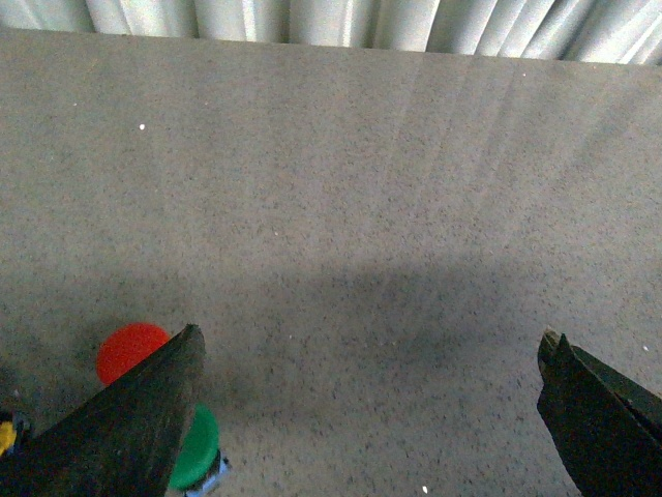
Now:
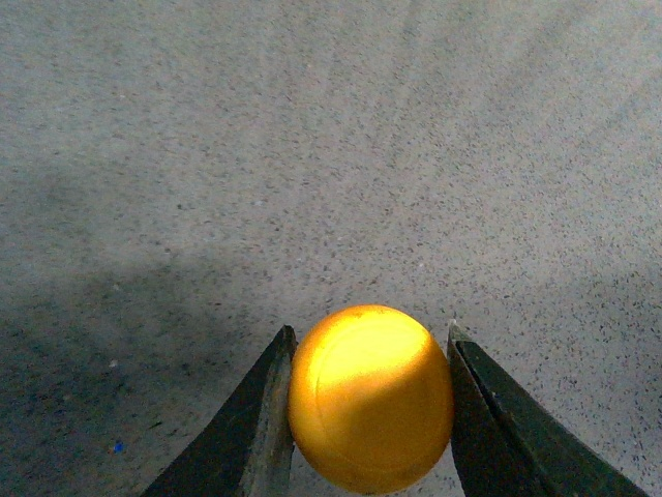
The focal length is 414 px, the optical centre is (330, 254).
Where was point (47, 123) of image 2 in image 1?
[313, 155]
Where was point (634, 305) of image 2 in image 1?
out of view
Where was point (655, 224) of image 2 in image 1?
out of view
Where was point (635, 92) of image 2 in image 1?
out of view
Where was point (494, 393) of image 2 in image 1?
on the gripper
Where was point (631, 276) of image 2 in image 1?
out of view
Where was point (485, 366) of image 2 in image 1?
on the gripper
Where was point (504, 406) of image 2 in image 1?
on the gripper
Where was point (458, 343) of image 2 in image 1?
on the gripper
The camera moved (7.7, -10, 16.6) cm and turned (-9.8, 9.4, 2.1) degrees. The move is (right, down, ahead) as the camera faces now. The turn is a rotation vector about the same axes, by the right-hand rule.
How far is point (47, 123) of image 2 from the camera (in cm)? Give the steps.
In image 1: (313, 155)
Lens distortion: small
With the camera's turn undone = (313, 155) rotated by (9.8, -9.4, -2.1) degrees = (235, 75)
Shift in x = 235 - 47 = 188 px
Pixels from centre = 235 - 330 = -95 px
Depth = (focal length * move right - pixels from centre * move ahead) / shift = (414 * 7.7 - (-95) * 16.6) / 188 = (3187.8 - (-1577)) / 188 = 4764.8 / 188 = 25.3 cm
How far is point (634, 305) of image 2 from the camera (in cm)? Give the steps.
In image 1: out of view, so can't triangulate
Depth by eye ≈ 28.1 cm
